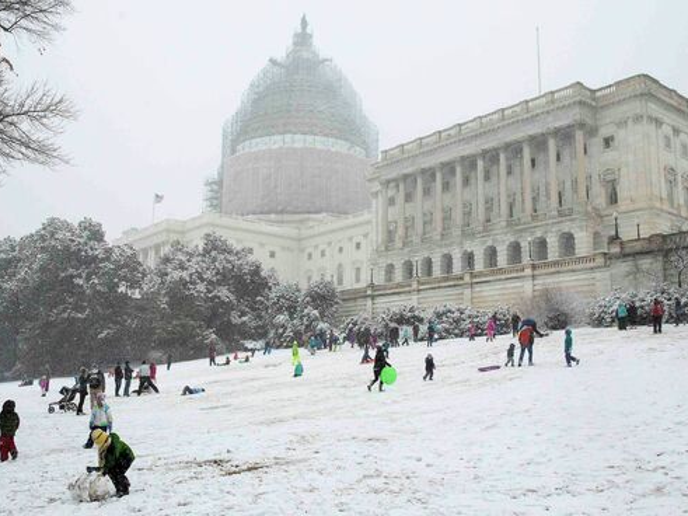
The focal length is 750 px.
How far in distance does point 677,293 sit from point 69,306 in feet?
136

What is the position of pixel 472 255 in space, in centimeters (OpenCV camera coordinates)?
(1291, -21, 7540)

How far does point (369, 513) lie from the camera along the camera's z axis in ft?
31.0

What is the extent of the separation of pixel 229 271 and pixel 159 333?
8218 mm

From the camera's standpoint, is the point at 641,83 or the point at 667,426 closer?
the point at 667,426

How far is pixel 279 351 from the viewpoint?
52.9 meters

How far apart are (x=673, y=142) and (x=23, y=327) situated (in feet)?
194

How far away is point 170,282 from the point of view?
57109 mm

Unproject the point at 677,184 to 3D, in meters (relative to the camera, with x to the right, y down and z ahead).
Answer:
(30.23, -6.67, 68.91)

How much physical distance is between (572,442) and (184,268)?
49.4 meters

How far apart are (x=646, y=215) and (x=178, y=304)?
39.6 metres

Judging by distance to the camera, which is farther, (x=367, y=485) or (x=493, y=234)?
(x=493, y=234)

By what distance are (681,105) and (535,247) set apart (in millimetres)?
18631

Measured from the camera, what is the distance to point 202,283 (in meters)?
57.9

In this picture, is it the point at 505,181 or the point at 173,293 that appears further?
the point at 505,181

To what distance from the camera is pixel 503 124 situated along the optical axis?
7451 centimetres

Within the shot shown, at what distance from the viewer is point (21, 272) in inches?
2352

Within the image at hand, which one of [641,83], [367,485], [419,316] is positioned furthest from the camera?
[641,83]

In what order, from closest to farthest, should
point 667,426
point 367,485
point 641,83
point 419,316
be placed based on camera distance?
1. point 367,485
2. point 667,426
3. point 419,316
4. point 641,83

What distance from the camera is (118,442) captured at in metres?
11.1

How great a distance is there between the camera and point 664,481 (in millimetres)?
10411

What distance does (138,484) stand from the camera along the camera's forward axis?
1158 cm

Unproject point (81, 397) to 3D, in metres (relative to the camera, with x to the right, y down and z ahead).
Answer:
(-8.15, 4.34, 22.93)
